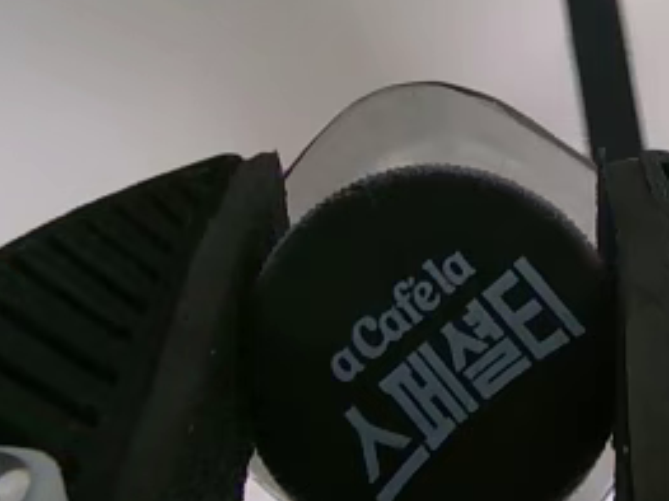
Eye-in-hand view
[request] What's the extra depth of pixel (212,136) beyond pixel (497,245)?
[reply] 22.9 centimeters
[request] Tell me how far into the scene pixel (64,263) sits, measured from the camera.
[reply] 10.0 centimeters
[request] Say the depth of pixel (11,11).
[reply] 33.7 centimeters
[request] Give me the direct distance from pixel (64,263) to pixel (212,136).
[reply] 22.8 centimeters
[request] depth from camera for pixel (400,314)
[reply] 9.7 centimeters
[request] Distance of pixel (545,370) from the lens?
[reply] 9.5 centimeters
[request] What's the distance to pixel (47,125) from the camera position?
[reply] 33.2 centimeters
